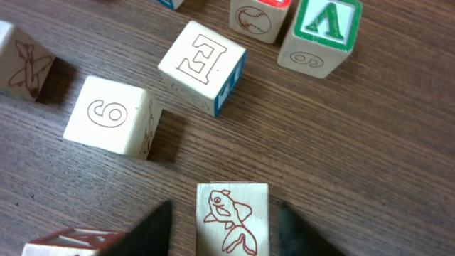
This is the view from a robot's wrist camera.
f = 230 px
<question>Where does the pale wooden cube @ (320,40) sit laterally compared with the fingertips? Give it in mm. Reply in plain English.</question>
<answer>It comes to 46 mm to the right.</answer>
<question>Along the approach direction, how far must the gripper still advance to reach the pale wooden cube @ (320,40)? Give it in mm. Reply in plain English.</question>
<answer>Estimated 48 mm.</answer>
